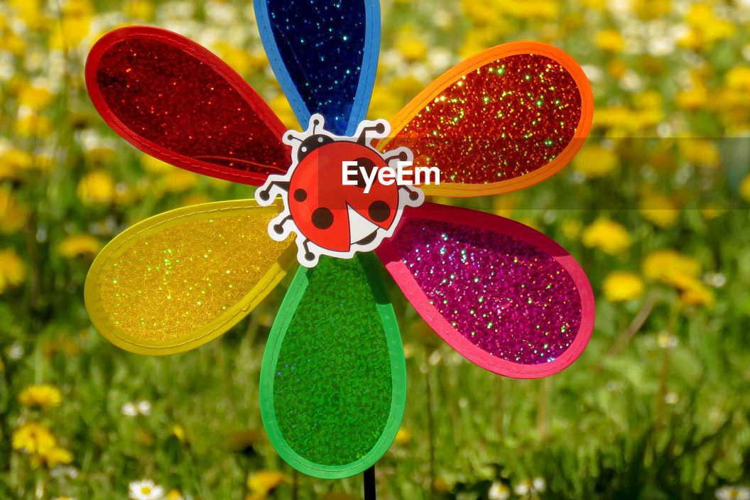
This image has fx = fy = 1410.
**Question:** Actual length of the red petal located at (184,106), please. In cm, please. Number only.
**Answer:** 10.1

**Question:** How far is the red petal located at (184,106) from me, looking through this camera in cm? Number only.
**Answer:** 62.5

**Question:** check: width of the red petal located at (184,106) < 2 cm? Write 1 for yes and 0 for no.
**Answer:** 0

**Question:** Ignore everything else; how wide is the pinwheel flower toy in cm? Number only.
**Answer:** 25.0

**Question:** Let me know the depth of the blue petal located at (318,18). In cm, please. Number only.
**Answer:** 63.6

